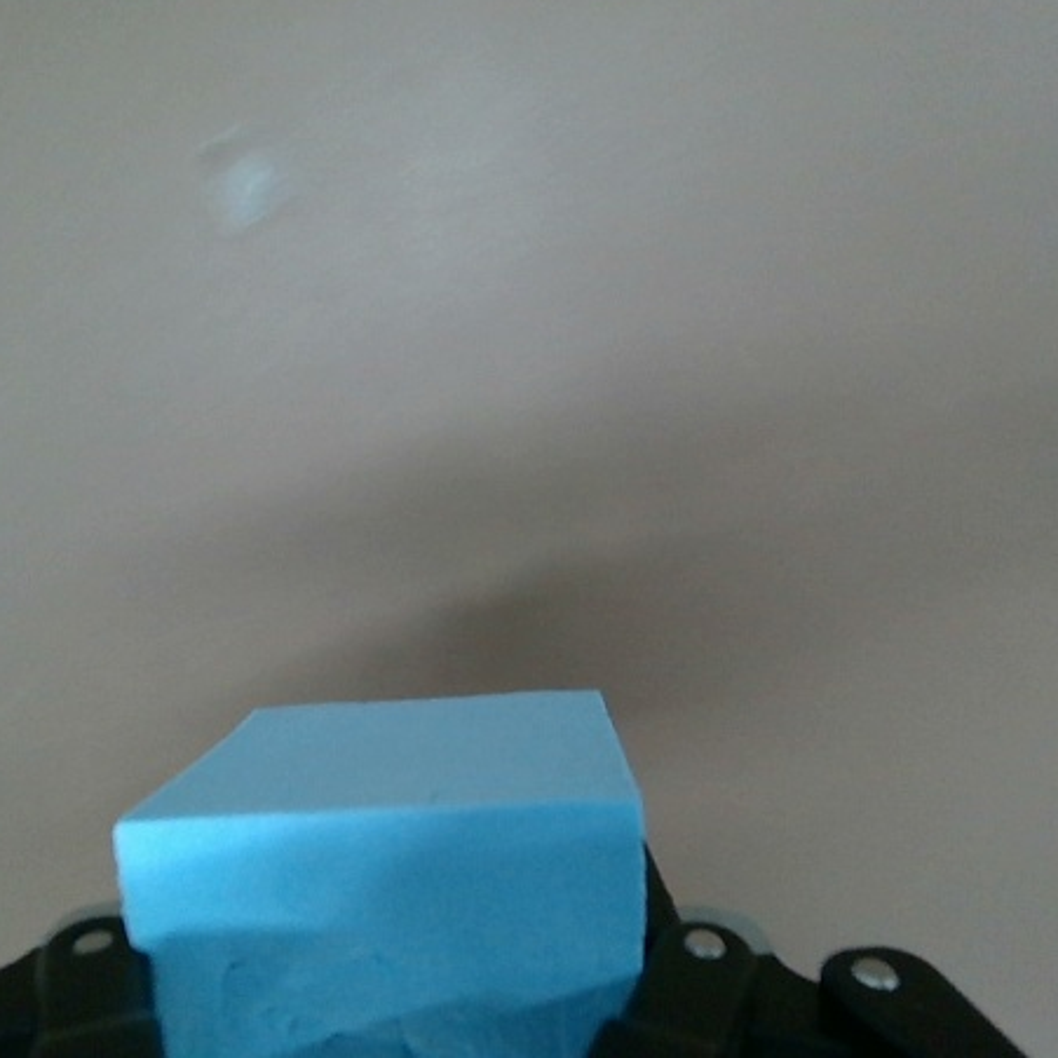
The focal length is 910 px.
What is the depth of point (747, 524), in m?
0.30
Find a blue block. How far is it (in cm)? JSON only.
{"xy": [374, 880], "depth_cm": 10.6}
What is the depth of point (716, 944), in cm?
11.2
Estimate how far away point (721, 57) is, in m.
0.28
